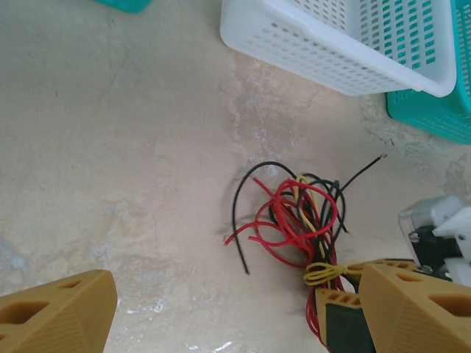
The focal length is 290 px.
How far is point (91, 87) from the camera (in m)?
0.225
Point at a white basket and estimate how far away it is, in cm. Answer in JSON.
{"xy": [357, 47], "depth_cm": 22.1}
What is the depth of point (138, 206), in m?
0.228
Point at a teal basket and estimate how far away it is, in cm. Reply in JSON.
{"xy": [444, 117], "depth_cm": 34.6}
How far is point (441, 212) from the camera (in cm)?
16.7
